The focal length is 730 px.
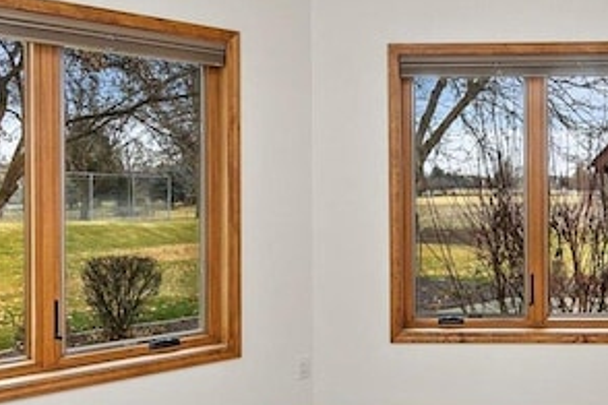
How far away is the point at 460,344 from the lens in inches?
152

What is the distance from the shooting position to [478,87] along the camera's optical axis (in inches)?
153

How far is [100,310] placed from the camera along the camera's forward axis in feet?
11.6

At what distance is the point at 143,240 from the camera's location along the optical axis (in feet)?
12.0

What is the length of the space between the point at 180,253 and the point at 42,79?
1.02 metres

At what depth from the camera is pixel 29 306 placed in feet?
11.0

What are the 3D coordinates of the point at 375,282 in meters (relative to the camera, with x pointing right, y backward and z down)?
(0.39, -3.95, 0.43)

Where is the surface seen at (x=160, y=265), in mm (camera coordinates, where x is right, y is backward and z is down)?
(-669, -3703, 298)

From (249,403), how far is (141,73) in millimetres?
1700

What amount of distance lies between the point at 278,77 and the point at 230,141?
1.43ft

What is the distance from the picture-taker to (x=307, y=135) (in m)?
3.98

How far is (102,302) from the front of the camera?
355 cm

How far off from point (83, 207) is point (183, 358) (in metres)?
0.83

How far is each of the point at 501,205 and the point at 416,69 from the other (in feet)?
2.86

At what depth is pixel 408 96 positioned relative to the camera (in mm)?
3943

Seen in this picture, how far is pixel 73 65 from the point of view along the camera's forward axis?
134 inches

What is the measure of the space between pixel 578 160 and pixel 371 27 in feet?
4.36

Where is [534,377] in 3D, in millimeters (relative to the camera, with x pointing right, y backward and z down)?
(1216, -3770, 923)
